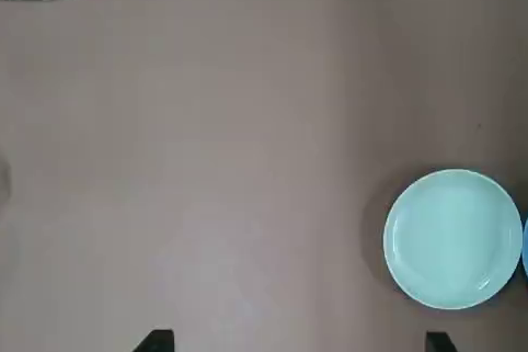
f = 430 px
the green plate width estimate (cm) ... 20
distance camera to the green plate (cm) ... 62
